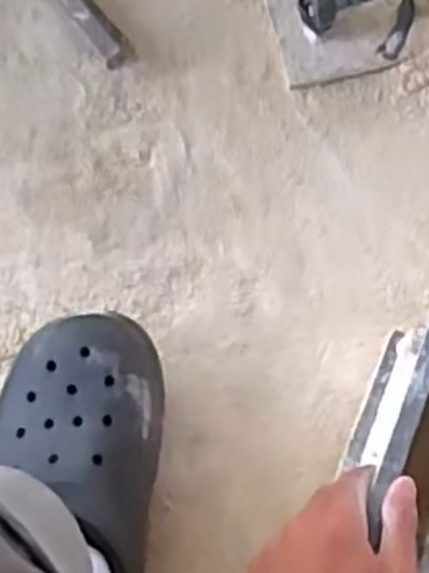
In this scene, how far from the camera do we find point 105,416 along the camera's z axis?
0.601 m

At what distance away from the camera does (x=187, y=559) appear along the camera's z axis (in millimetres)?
644

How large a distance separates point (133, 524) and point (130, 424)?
0.218 ft

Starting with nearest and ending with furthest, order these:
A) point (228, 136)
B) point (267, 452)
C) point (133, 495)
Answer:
point (133, 495) < point (267, 452) < point (228, 136)

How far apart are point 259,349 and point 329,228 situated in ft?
0.375

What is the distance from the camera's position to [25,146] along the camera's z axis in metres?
0.750

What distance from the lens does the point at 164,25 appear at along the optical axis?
781mm

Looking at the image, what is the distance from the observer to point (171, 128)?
2.458ft

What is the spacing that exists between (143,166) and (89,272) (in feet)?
0.316

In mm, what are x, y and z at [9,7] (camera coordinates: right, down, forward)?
(-166, -226, 787)

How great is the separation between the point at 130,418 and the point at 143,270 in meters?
0.145

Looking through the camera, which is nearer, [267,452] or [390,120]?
[267,452]

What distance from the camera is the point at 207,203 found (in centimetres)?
72.9

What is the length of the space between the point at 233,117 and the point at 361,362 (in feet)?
0.737

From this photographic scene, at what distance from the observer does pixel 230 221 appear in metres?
0.722

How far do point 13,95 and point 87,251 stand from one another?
0.481ft

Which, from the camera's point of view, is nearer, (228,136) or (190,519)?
(190,519)

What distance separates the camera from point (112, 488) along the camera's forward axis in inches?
22.93

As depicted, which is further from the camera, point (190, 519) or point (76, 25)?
point (76, 25)

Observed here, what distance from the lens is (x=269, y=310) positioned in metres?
0.699

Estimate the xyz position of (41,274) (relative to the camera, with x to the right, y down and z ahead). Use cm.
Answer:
(-13.1, -0.8, 71.6)

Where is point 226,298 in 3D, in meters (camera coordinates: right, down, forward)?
(0.010, 0.010, 0.704)

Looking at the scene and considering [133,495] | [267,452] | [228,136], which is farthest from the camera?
[228,136]
